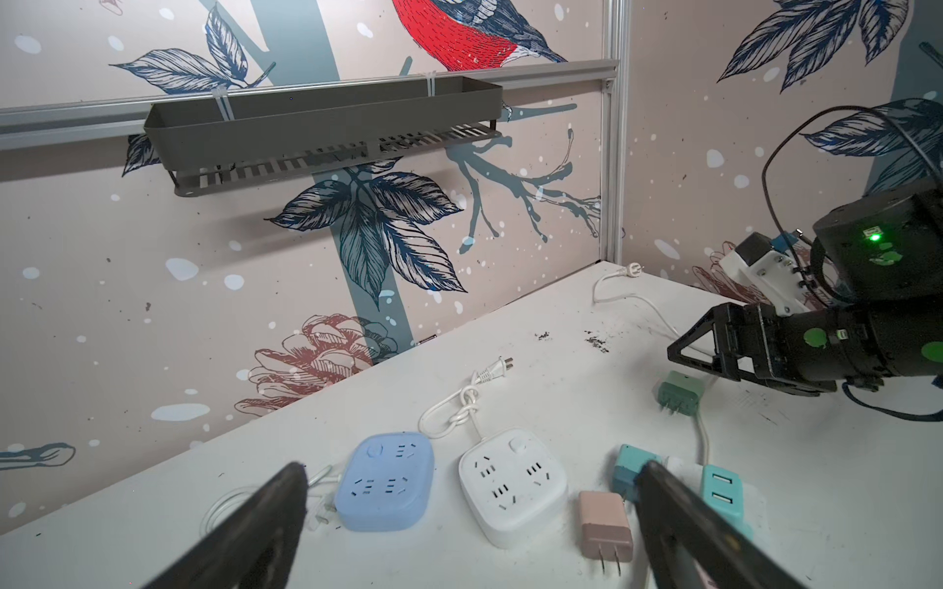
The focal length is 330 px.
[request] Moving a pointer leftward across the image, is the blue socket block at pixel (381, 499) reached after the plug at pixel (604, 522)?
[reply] yes
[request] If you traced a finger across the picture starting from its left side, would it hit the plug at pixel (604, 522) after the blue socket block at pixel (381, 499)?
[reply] yes
